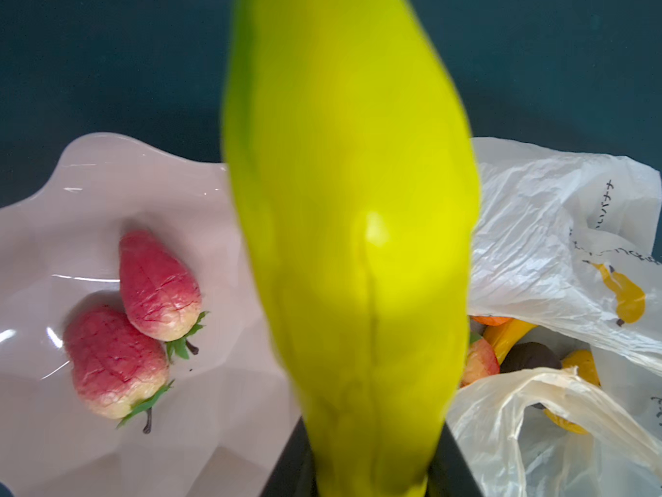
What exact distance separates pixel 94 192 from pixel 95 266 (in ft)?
0.172

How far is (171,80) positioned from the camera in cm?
26.1

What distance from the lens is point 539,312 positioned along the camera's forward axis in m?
0.197

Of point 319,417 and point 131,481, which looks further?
point 131,481

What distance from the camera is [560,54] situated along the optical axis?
0.330 meters

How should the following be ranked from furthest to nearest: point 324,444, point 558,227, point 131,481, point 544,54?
point 544,54
point 131,481
point 558,227
point 324,444

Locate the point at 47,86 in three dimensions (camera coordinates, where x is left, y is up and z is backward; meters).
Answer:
(0.193, 0.104, -0.248)

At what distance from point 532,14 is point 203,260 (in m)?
0.394

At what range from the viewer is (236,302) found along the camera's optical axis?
0.278 metres

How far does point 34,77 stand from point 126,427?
0.783 ft

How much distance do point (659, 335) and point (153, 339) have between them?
331mm

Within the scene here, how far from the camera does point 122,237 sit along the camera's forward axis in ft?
0.780

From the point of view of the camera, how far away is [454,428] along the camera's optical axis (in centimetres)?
18.9

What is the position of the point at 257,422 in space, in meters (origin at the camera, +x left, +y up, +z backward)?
(0.056, -0.128, -0.265)

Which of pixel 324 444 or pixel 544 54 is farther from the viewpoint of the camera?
pixel 544 54

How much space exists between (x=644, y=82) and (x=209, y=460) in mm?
593

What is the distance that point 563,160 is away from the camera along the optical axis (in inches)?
8.27

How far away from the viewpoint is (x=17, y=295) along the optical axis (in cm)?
22.9

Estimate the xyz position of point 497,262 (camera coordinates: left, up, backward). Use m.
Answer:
(-0.107, -0.008, -0.198)

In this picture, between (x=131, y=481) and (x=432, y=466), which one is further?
(x=131, y=481)

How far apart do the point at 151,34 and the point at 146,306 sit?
0.186 metres

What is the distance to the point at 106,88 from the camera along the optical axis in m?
0.254

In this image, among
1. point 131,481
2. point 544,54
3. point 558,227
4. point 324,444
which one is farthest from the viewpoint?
point 544,54
